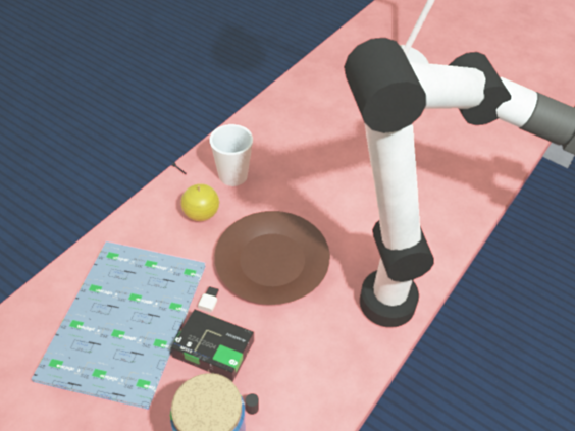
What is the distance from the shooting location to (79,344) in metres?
0.905

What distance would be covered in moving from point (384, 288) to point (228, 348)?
0.737ft

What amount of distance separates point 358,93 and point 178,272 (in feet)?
1.550

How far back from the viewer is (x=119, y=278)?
0.974 meters

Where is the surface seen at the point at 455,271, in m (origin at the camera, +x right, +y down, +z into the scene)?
(0.258, 0.086, 1.009)

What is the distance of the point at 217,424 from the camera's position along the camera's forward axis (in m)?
0.733

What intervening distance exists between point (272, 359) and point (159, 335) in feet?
0.517

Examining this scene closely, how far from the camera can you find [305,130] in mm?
1199

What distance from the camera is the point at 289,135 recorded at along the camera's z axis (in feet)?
3.907

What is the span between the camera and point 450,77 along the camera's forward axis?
70.1cm

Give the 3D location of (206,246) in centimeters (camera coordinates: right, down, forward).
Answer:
(-12.4, 4.7, 102.7)

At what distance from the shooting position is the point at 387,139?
2.173 feet

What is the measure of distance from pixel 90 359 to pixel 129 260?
0.162 m

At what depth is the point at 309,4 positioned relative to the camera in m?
2.574

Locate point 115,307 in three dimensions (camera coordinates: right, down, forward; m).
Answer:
(-0.240, 0.128, 0.943)

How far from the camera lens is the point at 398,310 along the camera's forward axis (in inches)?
36.28
